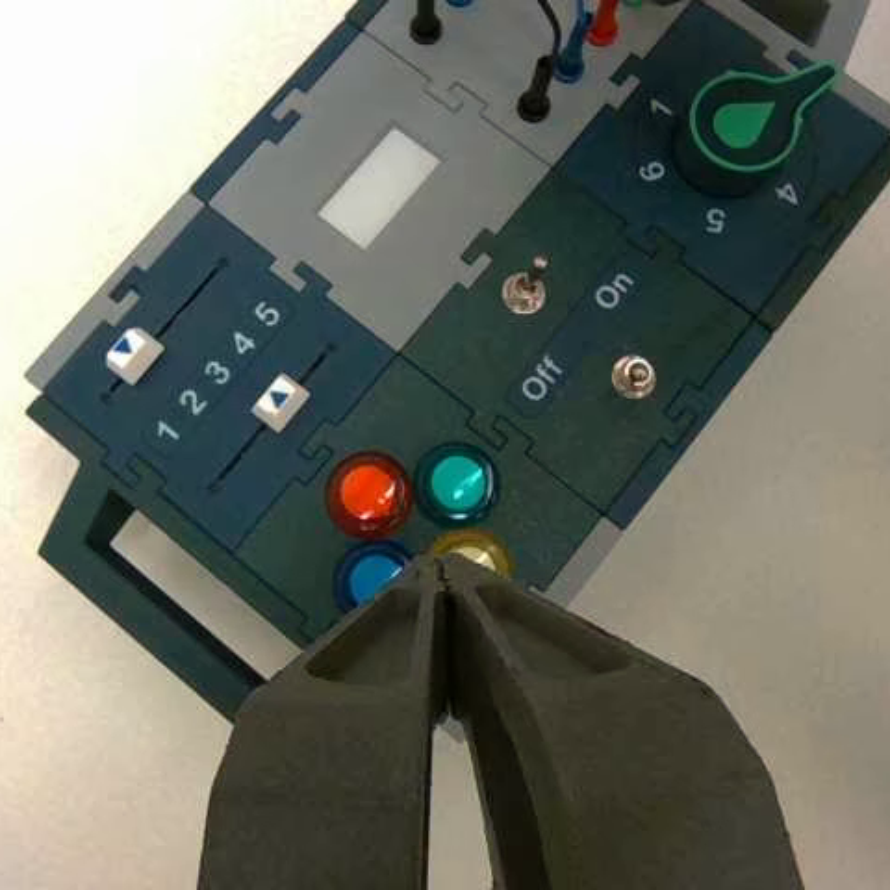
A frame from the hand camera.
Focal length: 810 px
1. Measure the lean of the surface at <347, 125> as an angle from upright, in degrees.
90 degrees
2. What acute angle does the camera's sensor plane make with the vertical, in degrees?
81 degrees
